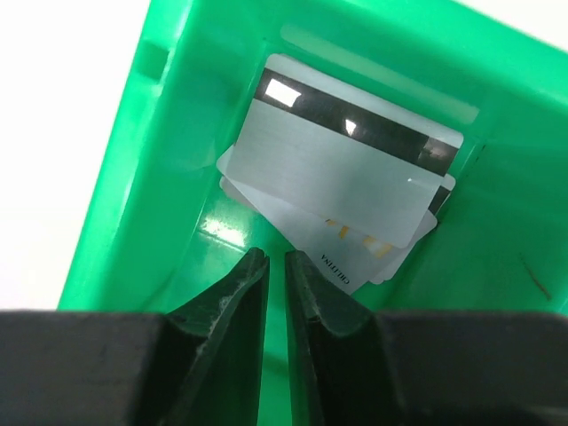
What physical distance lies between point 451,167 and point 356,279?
61mm

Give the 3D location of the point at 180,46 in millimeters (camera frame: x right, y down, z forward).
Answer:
(-23, -37, 78)

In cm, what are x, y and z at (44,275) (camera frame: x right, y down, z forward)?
(-12.3, 3.4, 17.9)

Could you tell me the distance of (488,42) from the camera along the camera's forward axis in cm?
7.9

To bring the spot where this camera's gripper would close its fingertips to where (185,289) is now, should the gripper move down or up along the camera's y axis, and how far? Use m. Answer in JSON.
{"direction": "down", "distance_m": 0.019}

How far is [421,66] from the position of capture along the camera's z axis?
91 mm

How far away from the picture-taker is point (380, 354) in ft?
0.101

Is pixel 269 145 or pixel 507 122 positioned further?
pixel 269 145

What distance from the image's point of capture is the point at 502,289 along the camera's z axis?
0.348ft

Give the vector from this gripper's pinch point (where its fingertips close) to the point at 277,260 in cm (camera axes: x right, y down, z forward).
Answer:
(0.1, 0.4, 0.7)

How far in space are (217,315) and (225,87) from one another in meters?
0.077

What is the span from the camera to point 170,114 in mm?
89

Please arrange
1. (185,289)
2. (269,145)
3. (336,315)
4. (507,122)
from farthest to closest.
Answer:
(185,289)
(269,145)
(507,122)
(336,315)

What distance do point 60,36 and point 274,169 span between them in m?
0.112

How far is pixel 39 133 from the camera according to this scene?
16.2 centimetres

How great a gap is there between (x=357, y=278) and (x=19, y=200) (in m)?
0.168

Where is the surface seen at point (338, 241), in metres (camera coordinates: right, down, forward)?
(0.024, 0.013, 0.149)

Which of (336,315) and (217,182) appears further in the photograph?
(217,182)

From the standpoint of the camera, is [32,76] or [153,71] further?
[32,76]

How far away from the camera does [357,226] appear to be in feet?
0.486

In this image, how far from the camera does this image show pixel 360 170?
139 millimetres

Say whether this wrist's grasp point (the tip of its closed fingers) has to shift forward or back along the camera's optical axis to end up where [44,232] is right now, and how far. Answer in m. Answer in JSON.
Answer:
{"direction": "forward", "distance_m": 0.025}

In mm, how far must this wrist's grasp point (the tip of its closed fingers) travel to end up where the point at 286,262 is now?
21

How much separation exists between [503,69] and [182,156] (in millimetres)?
89

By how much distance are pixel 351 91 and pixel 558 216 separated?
0.079m

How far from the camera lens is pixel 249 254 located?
0.127 m

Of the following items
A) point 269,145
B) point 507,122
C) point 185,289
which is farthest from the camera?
point 185,289
